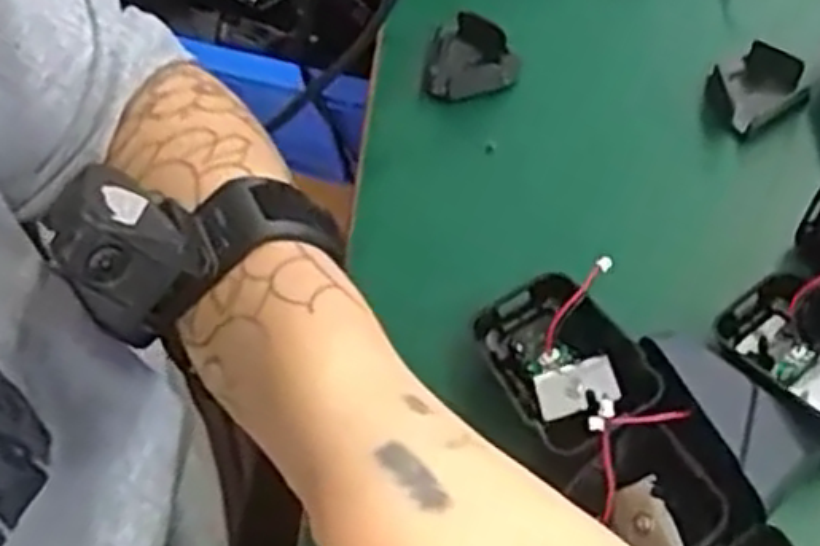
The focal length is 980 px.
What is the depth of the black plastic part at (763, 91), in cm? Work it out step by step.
Edge pixels: (713, 115), (802, 61)
Physical size ~ 4.3 cm
Size in the image = sqrt((802 - 713)**2 + (115 - 61)**2) = 104 px
Depth = focal length * physical size / size in the image = 980 * 4.3 / 104 = 40.5 cm
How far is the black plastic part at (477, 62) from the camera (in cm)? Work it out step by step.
Edge pixels: (425, 64), (520, 64)
Physical size ~ 4.0 cm
Size in the image = 520 - 425 = 95 px
Depth = focal length * physical size / size in the image = 980 * 4.0 / 95 = 41.3 cm
